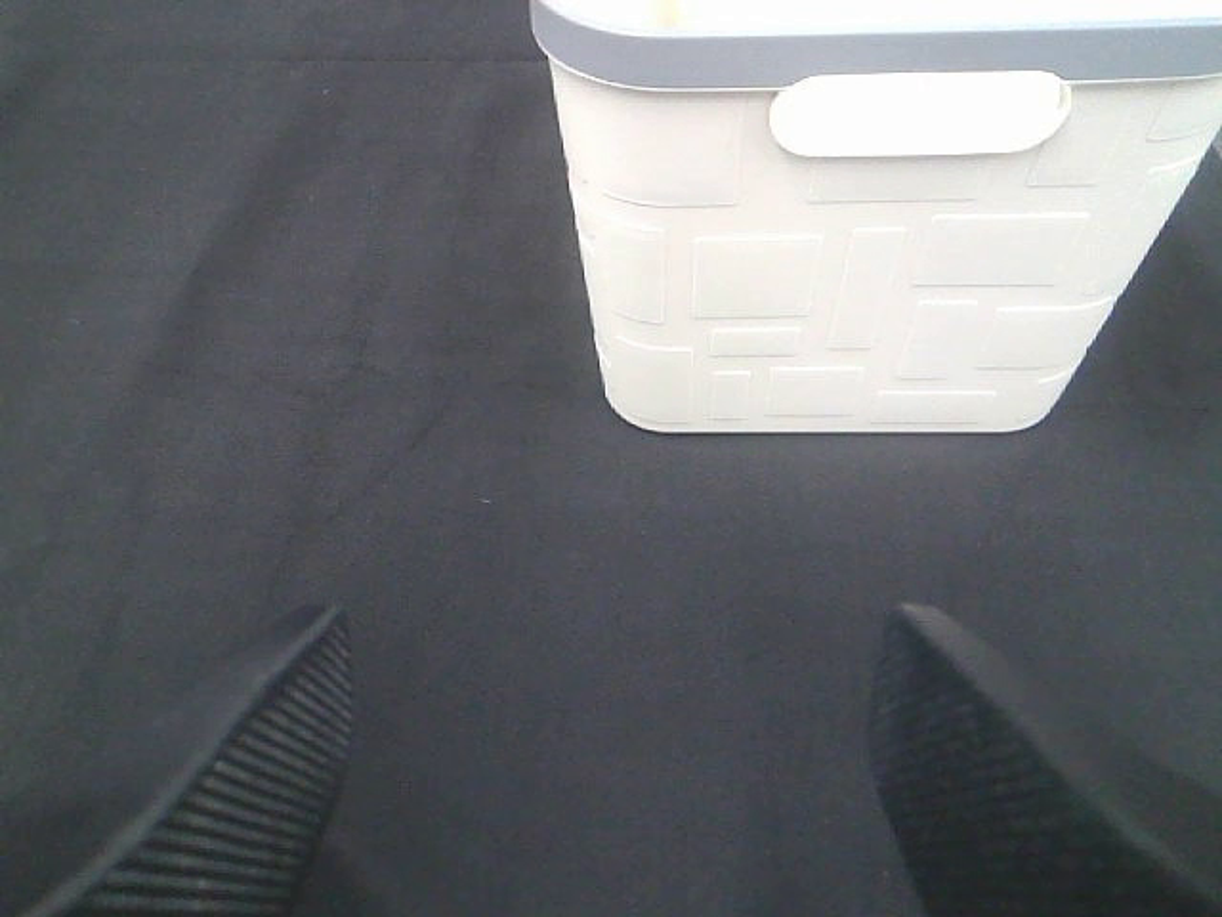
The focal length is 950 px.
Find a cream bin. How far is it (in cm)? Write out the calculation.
Pixel: (862, 249)
Edges: (575, 216), (1169, 216)
Apparent size = 1169 − 575 = 594 px
Actual size ≈ 22.3 cm
Depth = focal length × actual size / apparent size = 950 × 22.3 / 594 = 35.7 cm
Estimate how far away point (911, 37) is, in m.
0.281
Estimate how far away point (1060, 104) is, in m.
0.315
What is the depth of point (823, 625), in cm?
41.0
